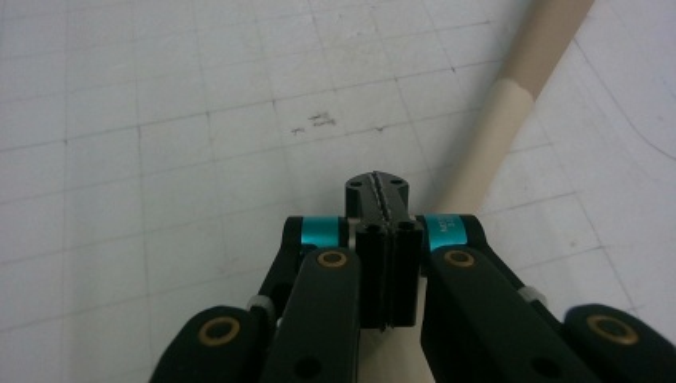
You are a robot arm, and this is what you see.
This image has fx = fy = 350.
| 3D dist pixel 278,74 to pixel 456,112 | 6.8 cm |
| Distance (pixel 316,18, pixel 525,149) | 9.5 cm |
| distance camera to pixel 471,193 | 11.3 cm |
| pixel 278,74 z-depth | 13.0 cm |
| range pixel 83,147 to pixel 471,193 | 13.1 cm |
